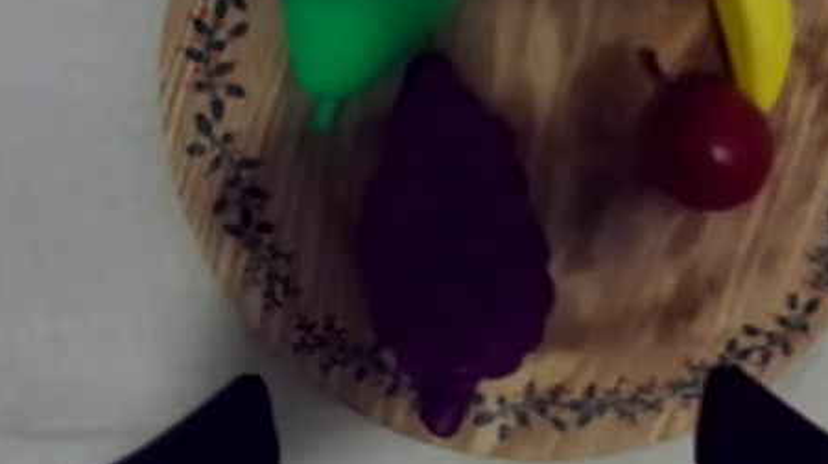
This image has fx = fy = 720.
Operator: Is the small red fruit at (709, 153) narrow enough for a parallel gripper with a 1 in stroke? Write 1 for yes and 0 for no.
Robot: 0
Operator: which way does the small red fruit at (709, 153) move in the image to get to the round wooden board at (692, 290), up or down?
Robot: Down.
